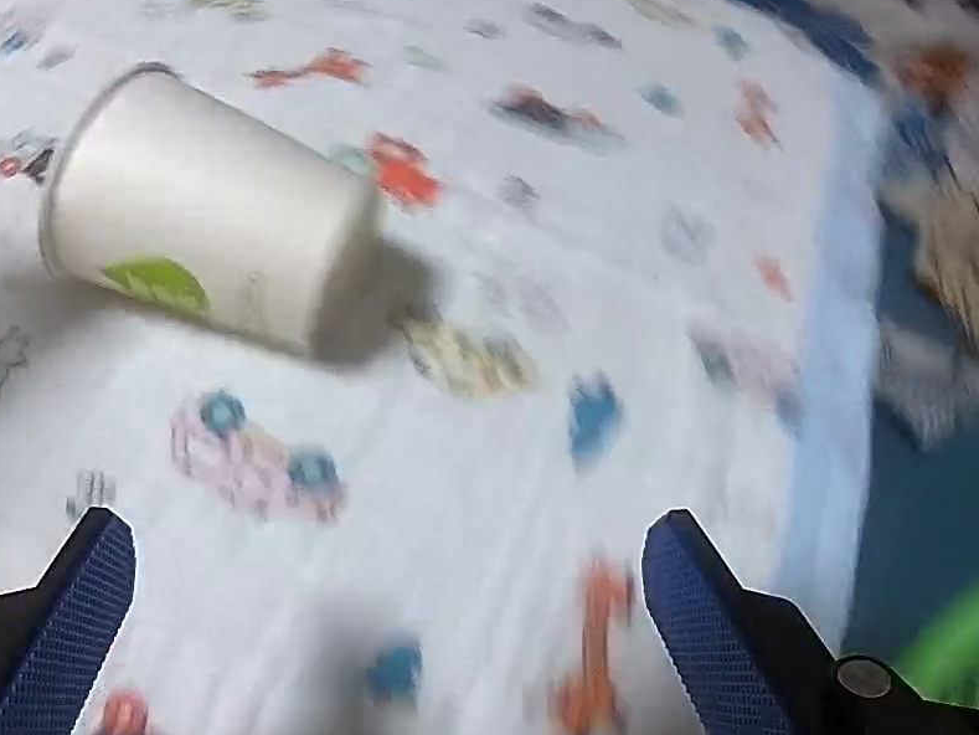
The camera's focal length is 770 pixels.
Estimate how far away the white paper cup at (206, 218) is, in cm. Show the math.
Real span ≈ 5.8 cm
Endpoints: (159, 303), (261, 121)
Span in the image = √((261 − 159)² + (303 − 121)²) = 209 px
Distance = focal length × real span / span in the image = 770 × 5.8 / 209 = 21.4 cm
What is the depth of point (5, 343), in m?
0.22
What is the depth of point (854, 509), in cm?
21.1
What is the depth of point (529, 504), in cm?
20.7
